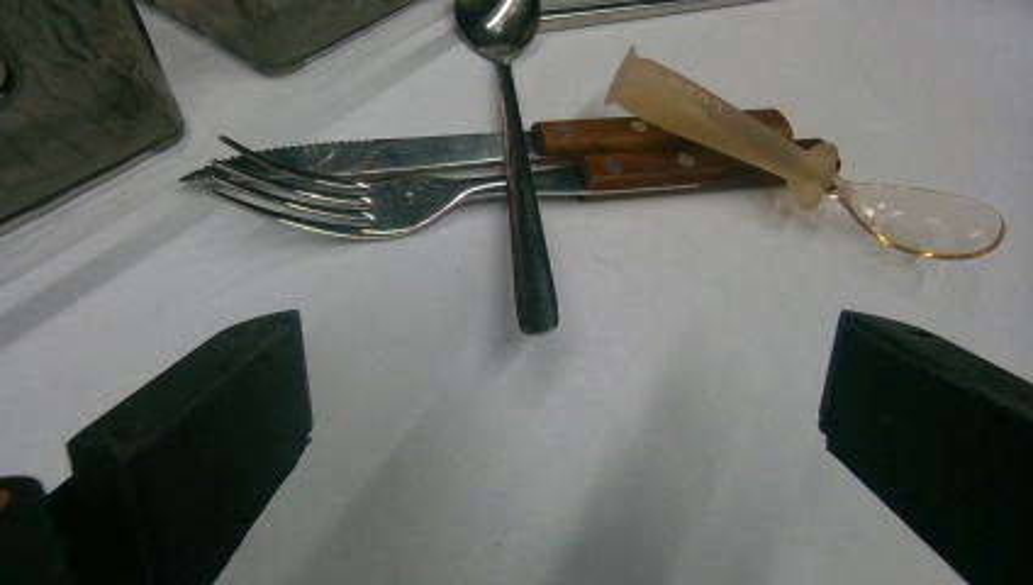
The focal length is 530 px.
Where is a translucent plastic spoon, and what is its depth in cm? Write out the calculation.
Pixel: (934, 225)
Opposite edges: (612, 82), (993, 250)
Span in the image = √((993 − 612)² + (250 − 82)²) = 416 px
True span ≈ 12.7 cm
Depth = focal length × true span / span in the image = 530 × 12.7 / 416 = 16.2 cm
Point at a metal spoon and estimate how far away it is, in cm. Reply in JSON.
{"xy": [500, 42], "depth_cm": 21.3}
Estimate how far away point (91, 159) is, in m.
0.149
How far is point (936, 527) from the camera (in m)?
0.068
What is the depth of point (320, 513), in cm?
11.2
